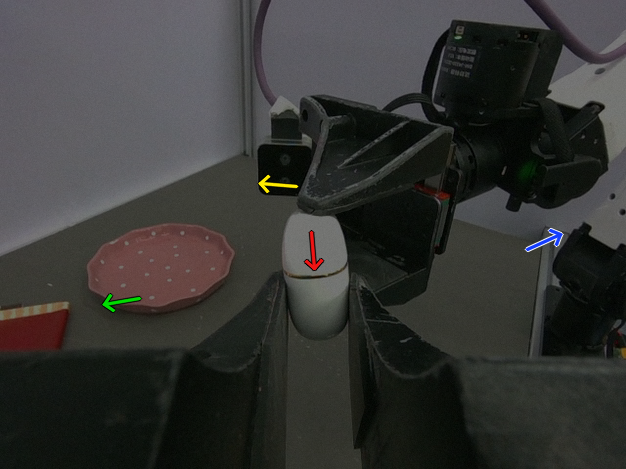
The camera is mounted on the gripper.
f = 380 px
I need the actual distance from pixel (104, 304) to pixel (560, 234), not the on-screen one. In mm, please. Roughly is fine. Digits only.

788

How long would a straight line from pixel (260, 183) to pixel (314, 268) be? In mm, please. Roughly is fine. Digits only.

178

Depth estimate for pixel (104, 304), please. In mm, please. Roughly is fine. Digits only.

490

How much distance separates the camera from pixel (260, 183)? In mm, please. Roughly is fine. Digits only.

288

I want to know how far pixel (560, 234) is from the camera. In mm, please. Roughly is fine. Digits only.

730

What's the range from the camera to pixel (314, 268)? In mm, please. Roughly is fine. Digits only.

122

